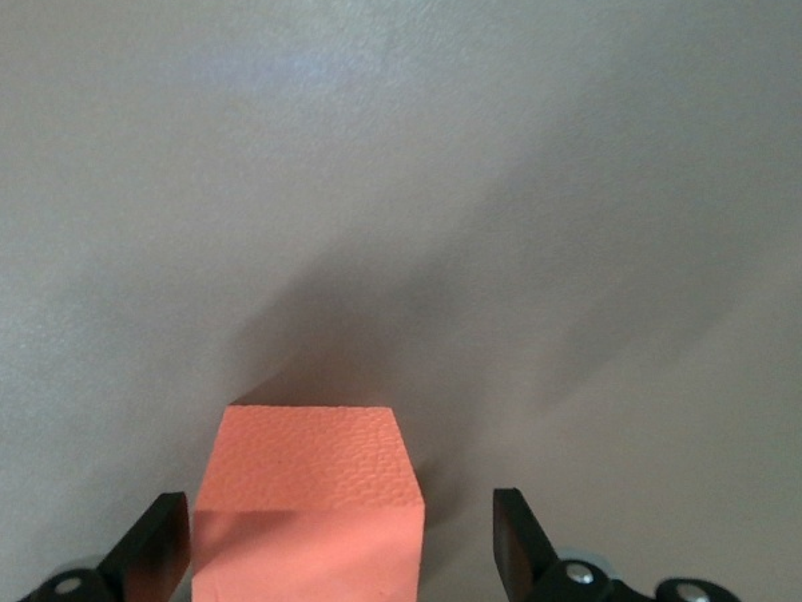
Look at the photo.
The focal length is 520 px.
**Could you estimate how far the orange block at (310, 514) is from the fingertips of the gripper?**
About 1.6 in

